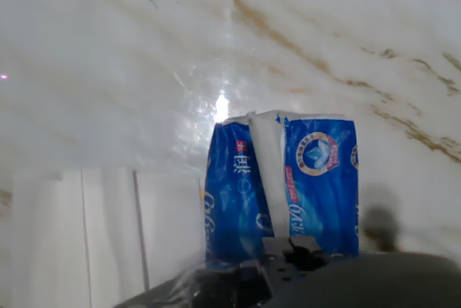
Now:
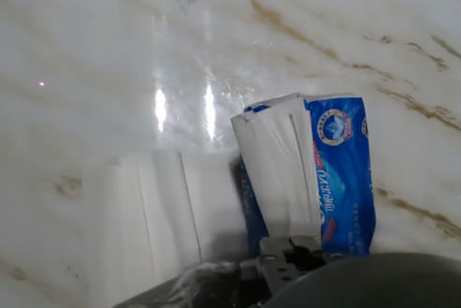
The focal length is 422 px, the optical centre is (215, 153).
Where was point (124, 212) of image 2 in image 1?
[63, 238]
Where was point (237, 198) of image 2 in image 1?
[199, 228]
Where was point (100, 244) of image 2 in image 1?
[31, 274]
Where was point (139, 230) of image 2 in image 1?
[79, 260]
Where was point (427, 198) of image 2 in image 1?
[425, 245]
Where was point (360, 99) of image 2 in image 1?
[351, 123]
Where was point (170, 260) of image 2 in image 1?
[113, 299]
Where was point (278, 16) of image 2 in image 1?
[263, 18]
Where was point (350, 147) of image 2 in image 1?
[334, 179]
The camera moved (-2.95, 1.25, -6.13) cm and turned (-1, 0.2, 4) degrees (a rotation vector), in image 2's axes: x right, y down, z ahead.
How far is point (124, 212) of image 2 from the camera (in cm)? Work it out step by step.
In image 1: (63, 238)
Lens distortion: small
Without the rotation = (63, 238) rotated by (1, -0.2, -4) degrees = (68, 241)
Shift in x = 68 - 124 = -56 px
Pixels from centre = 68 - 215 = -147 px
Depth = (focal length × move right - pixels from centre × move ahead) / shift = (422 × (-2.95) - (-147) × (-6.13)) / (-56) = (-1244.9 - 901.11) / (-56) = -2146.01 / (-56) = 38.3 cm
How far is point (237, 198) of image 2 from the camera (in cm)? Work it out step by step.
In image 1: (199, 228)
Lens distortion: small
Without the rotation = (199, 228) rotated by (1, -0.2, -4) degrees = (203, 221)
Shift in x = 203 - 237 = -34 px
Pixels from centre = 203 - 215 = -12 px
Depth = (focal length × move right - pixels from centre × move ahead) / shift = (422 × (-2.95) - (-12) × (-6.13)) / (-34) = (-1244.9 - 73.56) / (-34) = -1318.46 / (-34) = 38.8 cm
